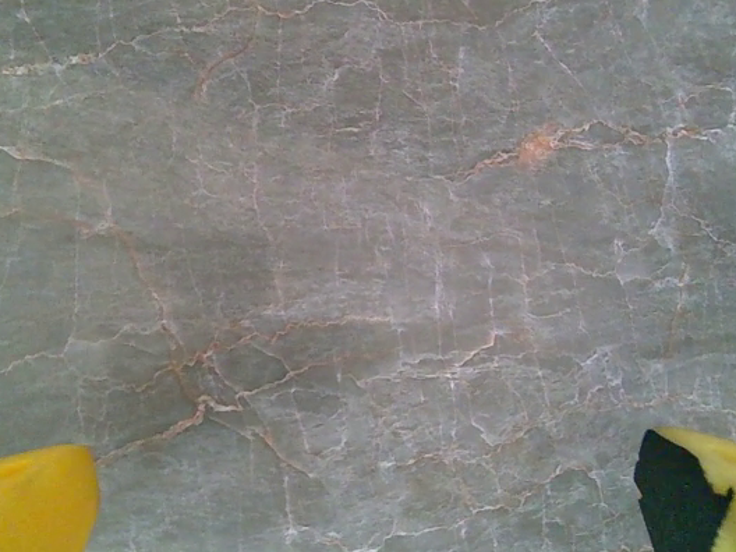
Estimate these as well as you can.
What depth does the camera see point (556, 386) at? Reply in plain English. Its depth is about 21.3 cm.
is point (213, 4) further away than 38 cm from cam no
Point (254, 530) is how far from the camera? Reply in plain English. The camera is 18.5 cm from point (254, 530).
